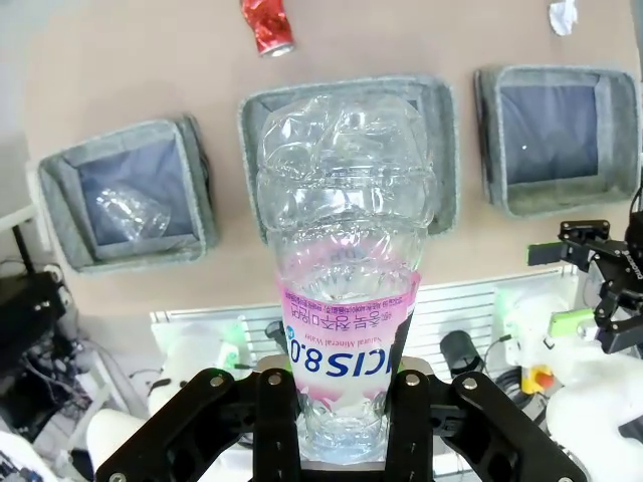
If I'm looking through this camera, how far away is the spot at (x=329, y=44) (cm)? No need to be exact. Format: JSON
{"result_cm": 48}
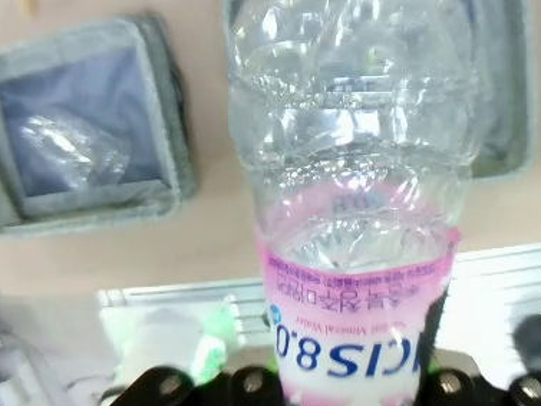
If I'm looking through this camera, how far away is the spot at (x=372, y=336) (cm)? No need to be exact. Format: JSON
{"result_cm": 9}
